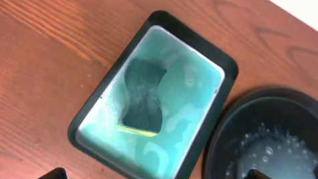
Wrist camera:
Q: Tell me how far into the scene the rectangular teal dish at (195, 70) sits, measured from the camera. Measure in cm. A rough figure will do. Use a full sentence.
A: The rectangular teal dish at (195, 70) appears at a camera distance of 40 cm.
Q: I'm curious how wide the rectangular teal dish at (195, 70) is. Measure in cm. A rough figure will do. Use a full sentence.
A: The real-world width of the rectangular teal dish at (195, 70) is close to 20 cm.
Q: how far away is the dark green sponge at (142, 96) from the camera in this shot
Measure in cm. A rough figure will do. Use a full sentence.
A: The range from the camera to the dark green sponge at (142, 96) is 34 cm.
